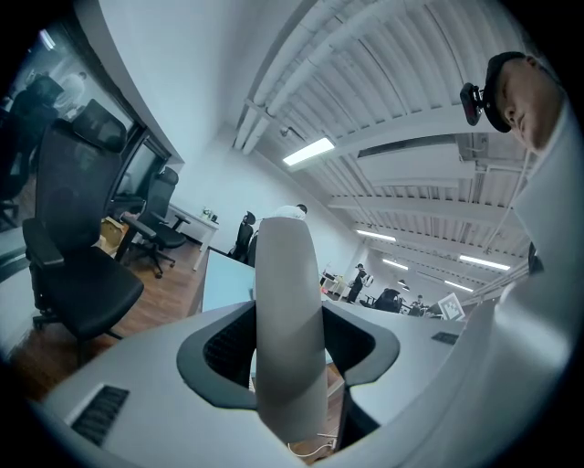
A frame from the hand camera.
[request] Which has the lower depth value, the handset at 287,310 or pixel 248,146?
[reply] The handset at 287,310.
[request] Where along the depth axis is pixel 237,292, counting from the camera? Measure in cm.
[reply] 54.7 centimeters.
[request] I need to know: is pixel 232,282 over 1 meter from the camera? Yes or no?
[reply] No.
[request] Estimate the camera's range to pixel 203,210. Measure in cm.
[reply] 174.1 centimeters.
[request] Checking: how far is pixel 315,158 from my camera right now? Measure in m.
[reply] 2.362 meters.
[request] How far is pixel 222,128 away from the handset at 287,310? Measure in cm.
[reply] 340.0 centimeters.
